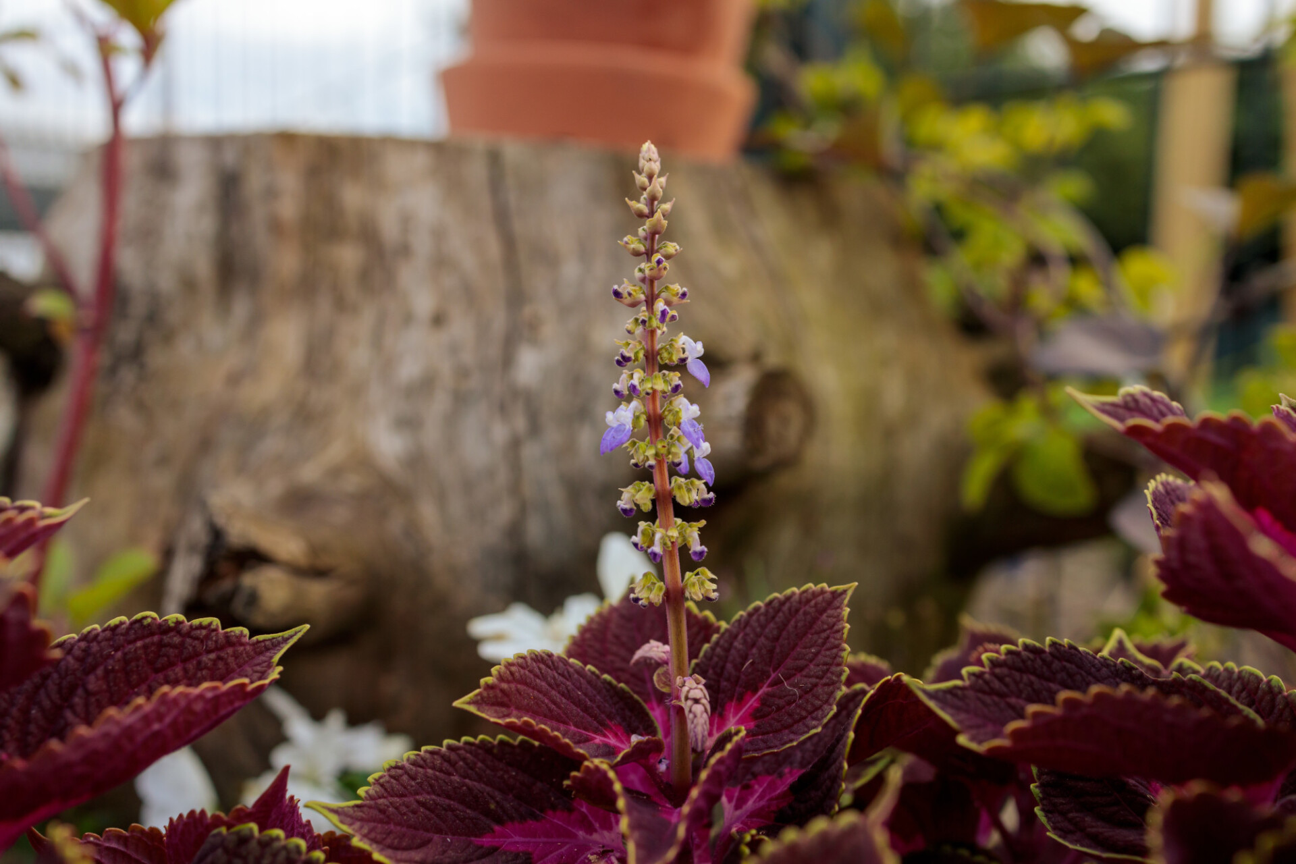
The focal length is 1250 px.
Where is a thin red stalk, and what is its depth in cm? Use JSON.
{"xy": [670, 559], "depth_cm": 25.0}
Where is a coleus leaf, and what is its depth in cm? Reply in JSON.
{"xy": [561, 705], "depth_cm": 27.4}
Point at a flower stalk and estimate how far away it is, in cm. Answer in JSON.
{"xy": [663, 447], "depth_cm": 24.9}
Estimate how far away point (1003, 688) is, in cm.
25.0
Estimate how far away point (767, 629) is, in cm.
28.0
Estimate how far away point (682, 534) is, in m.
0.247
